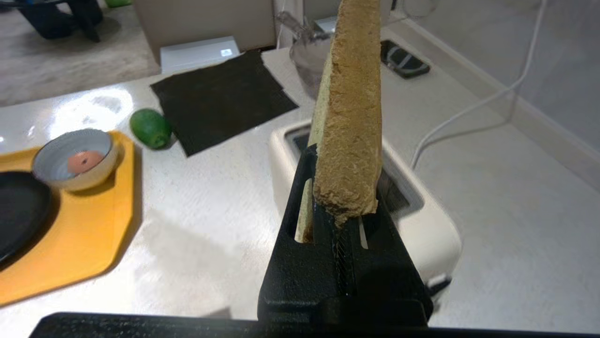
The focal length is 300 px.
- pixel (521, 305) depth (from camera): 0.36 metres
- Euclidean distance pixel (533, 248) to the cream toaster seen at (422, 225): 0.27 metres
- pixel (477, 234) depth value: 0.43 metres
- depth margin pixel (509, 111) over pixel (9, 278): 0.17 metres
